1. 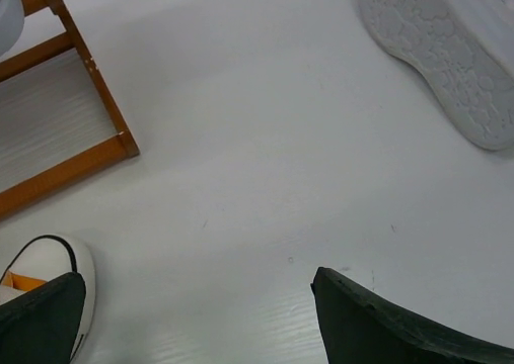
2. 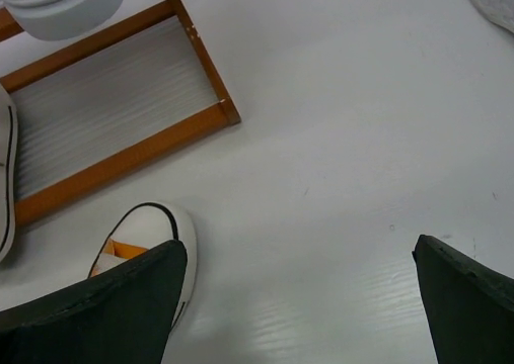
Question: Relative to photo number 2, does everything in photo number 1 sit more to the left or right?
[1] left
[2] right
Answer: 1

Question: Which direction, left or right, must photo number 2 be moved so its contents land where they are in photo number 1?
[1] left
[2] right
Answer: 1

